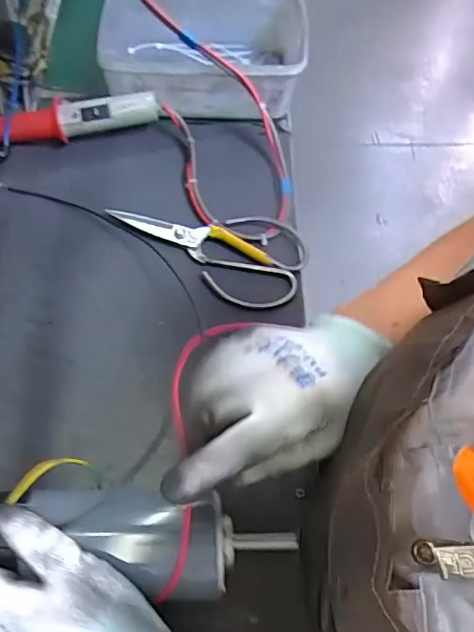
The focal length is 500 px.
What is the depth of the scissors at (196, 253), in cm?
49.7
